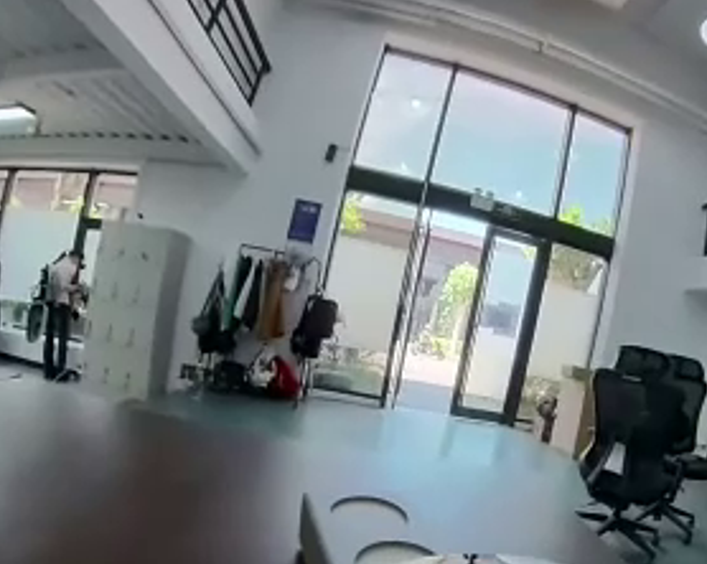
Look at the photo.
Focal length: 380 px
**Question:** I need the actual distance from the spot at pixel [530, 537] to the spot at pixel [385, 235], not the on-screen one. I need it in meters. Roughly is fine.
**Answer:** 3.4 m

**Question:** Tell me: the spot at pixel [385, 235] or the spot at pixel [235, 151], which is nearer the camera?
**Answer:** the spot at pixel [235, 151]

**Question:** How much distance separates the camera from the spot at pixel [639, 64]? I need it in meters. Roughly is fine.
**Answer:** 3.1 m

